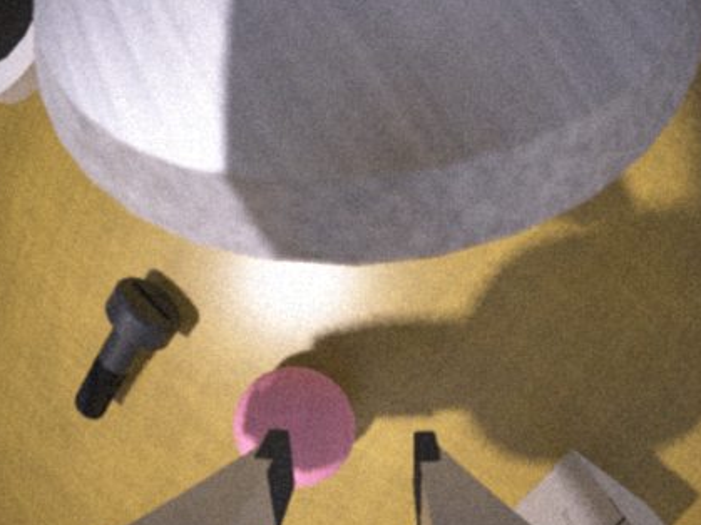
jaw tip to the can distance (inches): 4.1
the bolt located at x=136, y=323 approach depth from the gripper tips (inches): 1.0
range to point x=338, y=323 from gripper tips (inches): 2.4
the ball distance (gripper tips) (inches): 0.9
point x=5, y=363 forward offset from the jaw tips along the approach axis (inches): 2.3
fingertip line-up move for the bolt located at x=136, y=323 (inches; positive means right and up): [-3.1, +1.2]
sensor-to-point x=405, y=462 distance (inches): 6.3
EE-frame vertical error point x=405, y=462 (inches; count up as positive): -1.3
